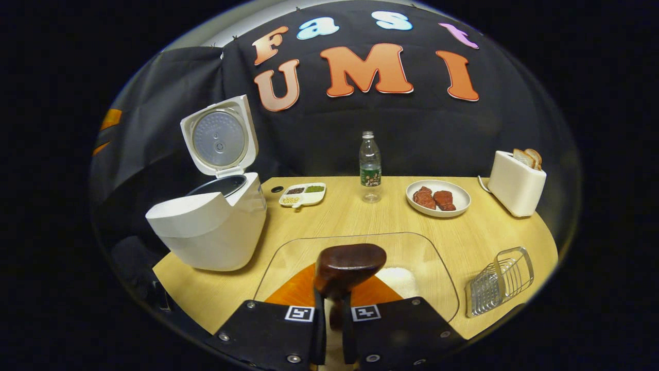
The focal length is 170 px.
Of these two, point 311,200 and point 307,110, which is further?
point 307,110

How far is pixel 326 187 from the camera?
2.147 ft

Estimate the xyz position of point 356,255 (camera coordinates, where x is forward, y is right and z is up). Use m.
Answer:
(0.072, 0.012, -0.036)

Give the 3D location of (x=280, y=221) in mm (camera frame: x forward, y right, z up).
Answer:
(465, -153, -111)

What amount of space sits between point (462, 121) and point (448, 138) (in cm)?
11.8

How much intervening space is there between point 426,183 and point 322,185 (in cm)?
39.0

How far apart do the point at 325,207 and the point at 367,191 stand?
5.60 inches

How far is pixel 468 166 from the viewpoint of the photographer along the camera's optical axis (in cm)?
53.9

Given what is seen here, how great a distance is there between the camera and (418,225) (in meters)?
0.348

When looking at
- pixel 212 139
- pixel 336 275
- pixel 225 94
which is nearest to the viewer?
pixel 336 275

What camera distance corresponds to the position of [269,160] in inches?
38.30

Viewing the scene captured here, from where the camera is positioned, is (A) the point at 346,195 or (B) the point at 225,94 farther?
(B) the point at 225,94

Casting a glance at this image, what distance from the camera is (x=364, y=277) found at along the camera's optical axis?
0.225 ft

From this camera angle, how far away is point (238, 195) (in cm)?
29.2

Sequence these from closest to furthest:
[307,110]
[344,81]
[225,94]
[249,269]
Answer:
[249,269], [344,81], [307,110], [225,94]

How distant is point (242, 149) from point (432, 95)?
2.394 feet

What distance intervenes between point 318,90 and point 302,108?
0.131 meters

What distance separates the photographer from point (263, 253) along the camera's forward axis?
1.081 ft

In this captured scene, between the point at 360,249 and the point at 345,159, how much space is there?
2.332 ft

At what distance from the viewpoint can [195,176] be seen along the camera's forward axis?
0.682 meters

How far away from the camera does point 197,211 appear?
175 millimetres

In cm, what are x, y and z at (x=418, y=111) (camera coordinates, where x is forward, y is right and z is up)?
(52.7, 35.1, 35.5)
